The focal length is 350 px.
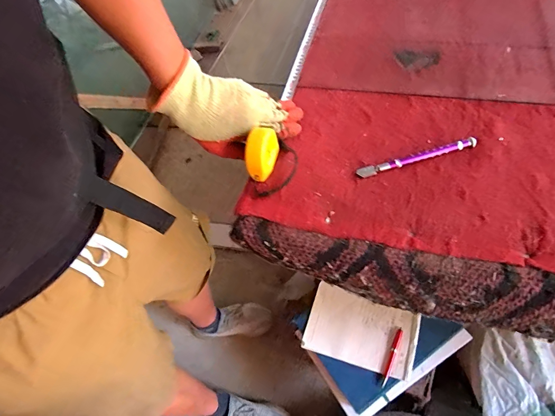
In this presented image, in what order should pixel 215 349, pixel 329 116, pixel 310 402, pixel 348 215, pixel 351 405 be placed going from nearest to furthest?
pixel 348 215 → pixel 329 116 → pixel 351 405 → pixel 310 402 → pixel 215 349

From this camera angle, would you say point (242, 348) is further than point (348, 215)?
Yes

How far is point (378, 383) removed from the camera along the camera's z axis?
2.617ft

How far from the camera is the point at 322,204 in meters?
0.474

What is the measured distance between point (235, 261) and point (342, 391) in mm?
718

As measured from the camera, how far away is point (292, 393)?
3.647 ft

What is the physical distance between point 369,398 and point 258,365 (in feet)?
1.570

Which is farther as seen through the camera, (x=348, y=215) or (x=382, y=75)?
(x=382, y=75)

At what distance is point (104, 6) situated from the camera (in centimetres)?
39.1

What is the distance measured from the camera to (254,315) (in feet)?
4.034

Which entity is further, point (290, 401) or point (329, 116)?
point (290, 401)

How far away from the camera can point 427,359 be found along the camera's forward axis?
2.752 ft

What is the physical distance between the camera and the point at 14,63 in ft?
0.719

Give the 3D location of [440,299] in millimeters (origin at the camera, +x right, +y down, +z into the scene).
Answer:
(191, 107, 408)

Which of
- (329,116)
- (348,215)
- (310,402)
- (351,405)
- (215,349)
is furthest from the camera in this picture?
(215,349)

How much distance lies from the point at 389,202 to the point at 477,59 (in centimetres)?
32.8

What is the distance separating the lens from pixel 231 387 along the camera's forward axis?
112.2 cm

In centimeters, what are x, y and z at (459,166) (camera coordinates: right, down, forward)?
(24.8, -5.7, 47.5)

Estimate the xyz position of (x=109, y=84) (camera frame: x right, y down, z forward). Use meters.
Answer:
(-0.816, -0.603, 1.692)

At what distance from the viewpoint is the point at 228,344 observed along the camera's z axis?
1.224 m

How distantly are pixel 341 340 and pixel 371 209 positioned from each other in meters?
0.518

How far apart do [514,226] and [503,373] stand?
2.227ft

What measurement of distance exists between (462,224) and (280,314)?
95.4cm
